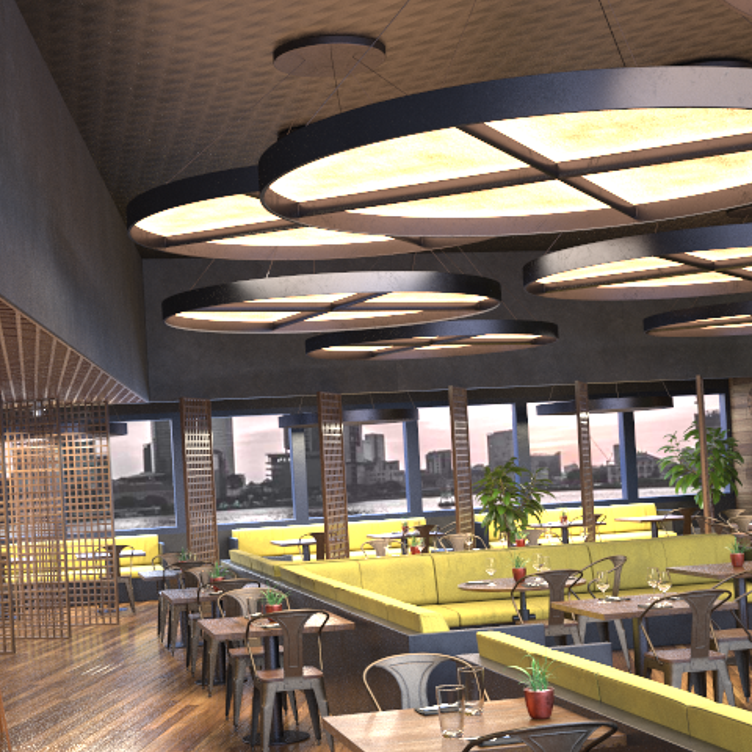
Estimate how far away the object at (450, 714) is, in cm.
495.5
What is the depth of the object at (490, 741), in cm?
485.2
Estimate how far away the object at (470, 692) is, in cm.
536.5
